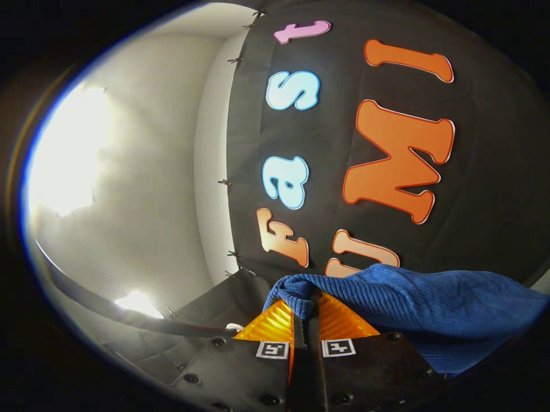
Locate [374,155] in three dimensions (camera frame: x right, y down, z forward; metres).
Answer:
(0.297, -0.179, 0.480)

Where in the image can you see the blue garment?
(437, 309)

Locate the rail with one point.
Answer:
(122, 317)

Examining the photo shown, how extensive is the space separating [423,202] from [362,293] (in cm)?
49.7

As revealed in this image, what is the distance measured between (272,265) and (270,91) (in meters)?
1.003

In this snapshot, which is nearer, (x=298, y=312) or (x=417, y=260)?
(x=298, y=312)

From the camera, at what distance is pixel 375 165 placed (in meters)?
0.489

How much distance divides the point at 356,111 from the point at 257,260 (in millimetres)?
1011

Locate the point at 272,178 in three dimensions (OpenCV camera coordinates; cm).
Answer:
(-1.3, -13.4, 78.8)

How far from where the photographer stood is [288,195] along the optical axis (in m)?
0.763

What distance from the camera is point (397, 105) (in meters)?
0.367

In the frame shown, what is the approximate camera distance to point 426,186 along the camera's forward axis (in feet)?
1.340

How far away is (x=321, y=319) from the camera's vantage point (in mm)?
92

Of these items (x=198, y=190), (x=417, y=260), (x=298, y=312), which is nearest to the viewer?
(x=298, y=312)

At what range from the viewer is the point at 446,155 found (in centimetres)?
33.1

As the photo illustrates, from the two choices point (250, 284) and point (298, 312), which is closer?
point (298, 312)

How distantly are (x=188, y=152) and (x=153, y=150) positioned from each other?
308 millimetres

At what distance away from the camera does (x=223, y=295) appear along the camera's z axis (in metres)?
0.998

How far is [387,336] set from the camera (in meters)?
0.055
